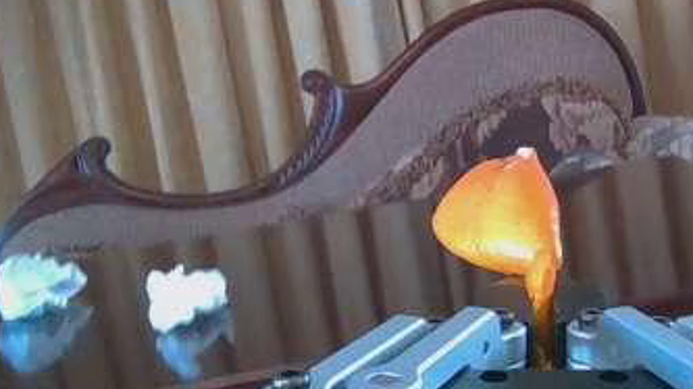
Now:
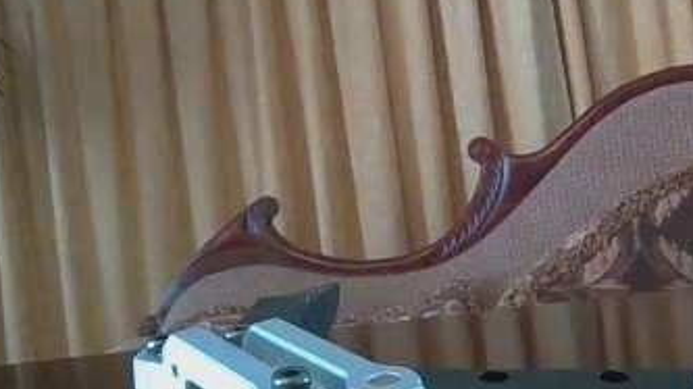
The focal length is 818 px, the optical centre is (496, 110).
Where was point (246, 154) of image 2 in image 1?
[74, 95]
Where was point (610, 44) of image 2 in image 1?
out of view
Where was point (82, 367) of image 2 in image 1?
out of view
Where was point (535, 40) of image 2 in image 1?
out of view
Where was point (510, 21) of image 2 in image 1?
out of view
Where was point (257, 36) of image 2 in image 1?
out of view
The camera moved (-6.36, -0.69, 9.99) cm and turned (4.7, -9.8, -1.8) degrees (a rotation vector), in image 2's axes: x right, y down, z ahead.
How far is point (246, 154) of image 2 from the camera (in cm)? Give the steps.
Same point in image 1: (74, 95)
Lens distortion: small
With the camera's turn undone = (74, 95) rotated by (-4.7, 9.8, 1.8) degrees = (238, 151)
Disparity in x = 238 - 246 = -8 px, too small to triangulate
Depth ~ 253.1 cm
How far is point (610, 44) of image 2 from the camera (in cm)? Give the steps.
Same point in image 1: out of view, so can't triangulate
Depth ~ 249.0 cm
